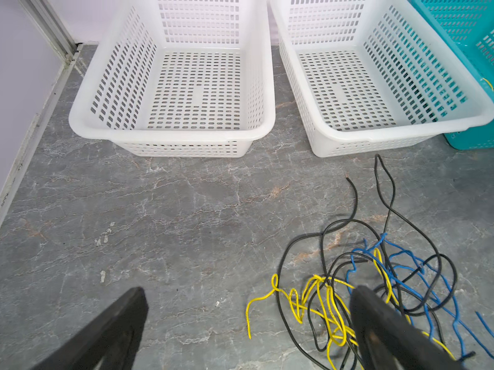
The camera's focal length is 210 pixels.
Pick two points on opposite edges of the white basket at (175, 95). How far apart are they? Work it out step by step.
True size ≈ 26.6 cm
Edge pixels: (84, 78), (272, 78)
Size in the image = 272 − 84 = 188 px
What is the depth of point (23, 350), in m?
0.250
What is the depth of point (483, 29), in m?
0.482
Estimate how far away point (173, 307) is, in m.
0.272
